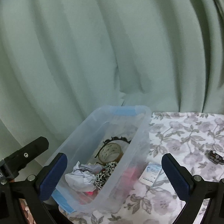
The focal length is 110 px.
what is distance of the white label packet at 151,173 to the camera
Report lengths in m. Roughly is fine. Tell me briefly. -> Roughly 0.27m from the viewpoint.
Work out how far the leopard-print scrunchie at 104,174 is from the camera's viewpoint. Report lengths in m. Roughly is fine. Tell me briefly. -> Looks like 0.25m.
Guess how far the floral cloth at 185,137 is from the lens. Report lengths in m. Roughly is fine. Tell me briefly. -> 0.35m.
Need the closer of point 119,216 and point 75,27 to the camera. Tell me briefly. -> Should be point 119,216.
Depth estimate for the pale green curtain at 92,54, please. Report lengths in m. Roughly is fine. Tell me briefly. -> Roughly 0.42m.
